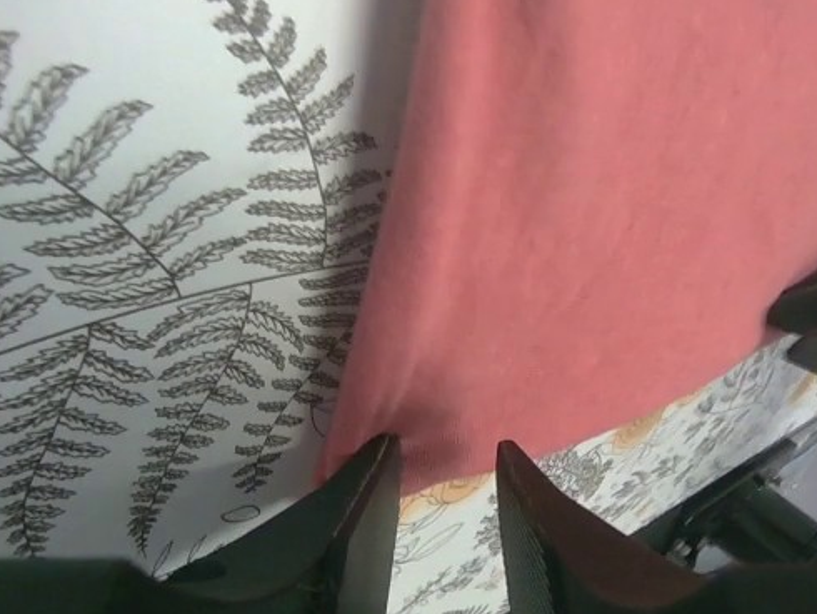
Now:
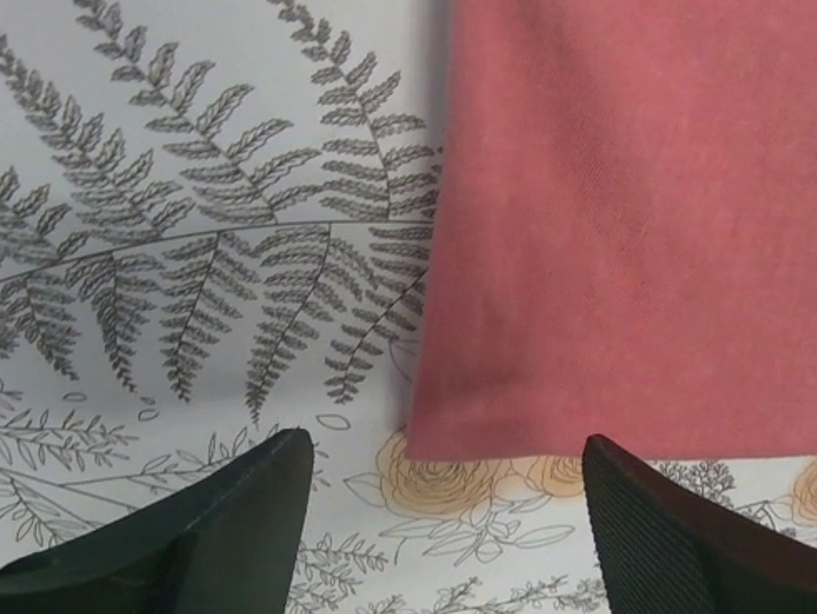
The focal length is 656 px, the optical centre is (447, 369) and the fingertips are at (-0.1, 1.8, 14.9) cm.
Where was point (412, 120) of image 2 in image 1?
[362, 139]
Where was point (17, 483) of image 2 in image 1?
out of view
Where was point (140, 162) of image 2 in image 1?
out of view
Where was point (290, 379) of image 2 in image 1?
[191, 485]
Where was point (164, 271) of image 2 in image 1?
out of view
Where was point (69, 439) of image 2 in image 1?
out of view
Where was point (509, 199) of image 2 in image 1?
[461, 231]
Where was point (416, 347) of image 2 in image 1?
[336, 404]
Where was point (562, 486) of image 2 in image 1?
[458, 491]
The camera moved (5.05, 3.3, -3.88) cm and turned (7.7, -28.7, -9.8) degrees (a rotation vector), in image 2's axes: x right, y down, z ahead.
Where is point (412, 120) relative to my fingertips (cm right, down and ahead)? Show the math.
Match in image 1: (362, 139)
Lens distortion: small
Corrected for the turn = (362, 139) rotated by (-7.7, 28.7, 9.8) degrees = (735, 240)
Disparity in x = 735 - 412 = 323 px
Pixels from centre = 735 - 447 = 288 px
Depth = (focal length · move right - pixels from centre · move ahead) / disparity = (656 · 5.05 - 288 · (-3.88)) / 323 = (3312.8 - (-1117.44)) / 323 = 4430.24 / 323 = 13.7 cm
Right of the camera = (x - centre x) · depth / focal length = (412 - 447) · 13.7 / 656 = -0.7 cm
Down from the camera = (y - centre y) · depth / focal length = (120 - 369) · 13.7 / 656 = -5.2 cm
From the fingertips = (right, down, depth) - fingertips = (-0.7, -5.2, 13.7) - (-0.1, 1.8, 14.9) = (-0.6, -7.0, -1.2) cm
Between the fingers? no
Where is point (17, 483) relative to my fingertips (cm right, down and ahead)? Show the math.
Match in image 1: out of view, so can't triangulate
Depth ≈ 16.6 cm
Right of the camera = (x - centre x) · depth / focal length = (17 - 447) · 16.6 / 656 = -10.9 cm
Down from the camera = (y - centre y) · depth / focal length = (483 - 369) · 16.6 / 656 = 2.9 cm
From the fingertips = (right, down, depth) - fingertips = (-10.9, 2.9, 16.6) - (-0.1, 1.8, 14.9) = (-10.8, 1.1, 1.7) cm
Between the fingers? no
